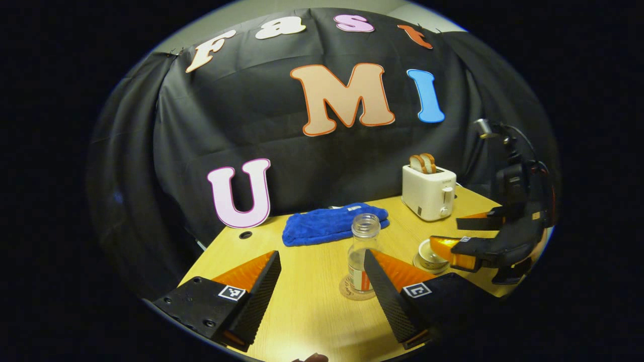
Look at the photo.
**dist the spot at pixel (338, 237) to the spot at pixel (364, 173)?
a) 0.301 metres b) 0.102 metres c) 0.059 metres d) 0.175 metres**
a

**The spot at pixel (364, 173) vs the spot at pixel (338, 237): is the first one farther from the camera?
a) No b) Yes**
b

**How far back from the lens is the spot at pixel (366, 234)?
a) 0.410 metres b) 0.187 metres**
b

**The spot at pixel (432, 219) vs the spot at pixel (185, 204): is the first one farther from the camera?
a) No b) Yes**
a

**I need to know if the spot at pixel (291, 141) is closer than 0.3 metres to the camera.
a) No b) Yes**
a

